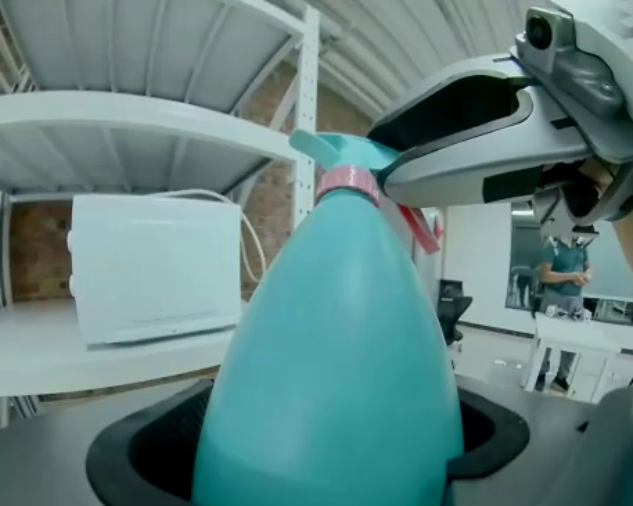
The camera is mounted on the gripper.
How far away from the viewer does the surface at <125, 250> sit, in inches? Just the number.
10.5

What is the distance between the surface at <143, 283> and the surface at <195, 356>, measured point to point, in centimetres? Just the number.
15.7

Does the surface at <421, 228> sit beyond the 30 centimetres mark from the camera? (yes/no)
No.

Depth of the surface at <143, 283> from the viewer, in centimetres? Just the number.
28.5

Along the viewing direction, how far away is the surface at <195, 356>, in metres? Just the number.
0.316

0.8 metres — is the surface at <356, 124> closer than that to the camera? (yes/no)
No.

